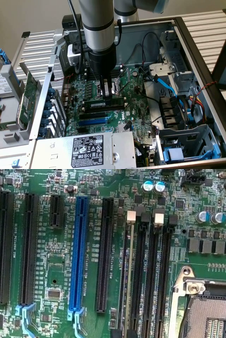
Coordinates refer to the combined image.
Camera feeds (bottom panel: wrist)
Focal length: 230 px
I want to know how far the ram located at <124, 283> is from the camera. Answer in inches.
7.4 inches
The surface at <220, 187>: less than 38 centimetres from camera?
Yes
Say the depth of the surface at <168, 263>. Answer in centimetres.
18.8 centimetres
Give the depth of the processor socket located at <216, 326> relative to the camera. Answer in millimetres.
190 millimetres
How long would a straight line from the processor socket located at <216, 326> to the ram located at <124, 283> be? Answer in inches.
3.3 inches
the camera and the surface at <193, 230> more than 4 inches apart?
Yes
